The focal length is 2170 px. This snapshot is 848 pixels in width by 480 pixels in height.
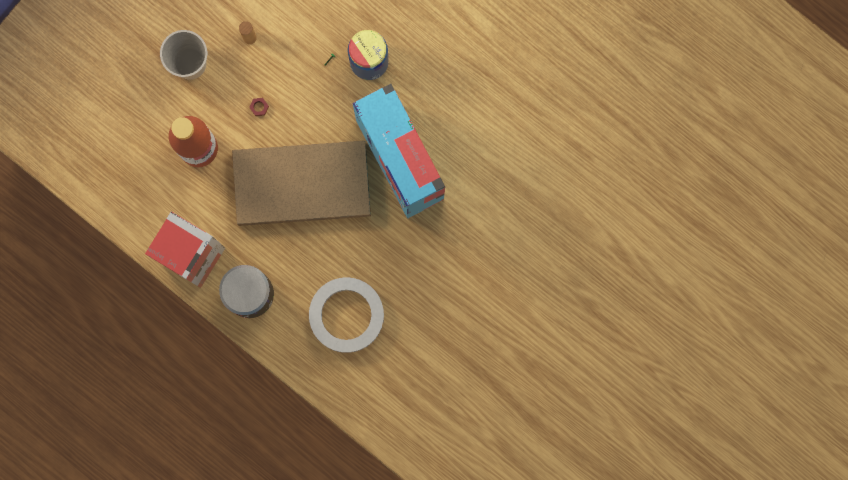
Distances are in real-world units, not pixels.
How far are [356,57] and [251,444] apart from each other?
3.695ft

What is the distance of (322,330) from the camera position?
10.733 ft

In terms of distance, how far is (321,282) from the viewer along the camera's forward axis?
330.2 cm

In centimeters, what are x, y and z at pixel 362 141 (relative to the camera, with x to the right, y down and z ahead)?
(-9.3, -14.9, 328.9)

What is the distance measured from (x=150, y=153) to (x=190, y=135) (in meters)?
0.238

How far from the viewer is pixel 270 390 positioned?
4.104m

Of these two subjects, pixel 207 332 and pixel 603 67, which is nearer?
pixel 603 67

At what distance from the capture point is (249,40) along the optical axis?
329.7 cm

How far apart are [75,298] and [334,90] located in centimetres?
100.9

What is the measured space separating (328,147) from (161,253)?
1.116ft

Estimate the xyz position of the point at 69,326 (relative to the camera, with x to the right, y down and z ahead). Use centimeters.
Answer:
(-67.3, 16.4, 411.3)

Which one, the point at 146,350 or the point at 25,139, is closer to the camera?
the point at 25,139

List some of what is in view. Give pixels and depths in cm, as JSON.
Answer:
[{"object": "bottle", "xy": [193, 141], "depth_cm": 314.2}]

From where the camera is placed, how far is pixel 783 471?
10.761 feet

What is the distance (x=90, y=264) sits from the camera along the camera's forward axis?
13.526 ft

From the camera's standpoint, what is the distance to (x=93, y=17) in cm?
333.4

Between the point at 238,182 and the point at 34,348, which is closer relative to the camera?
the point at 238,182

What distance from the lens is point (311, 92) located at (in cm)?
332.5
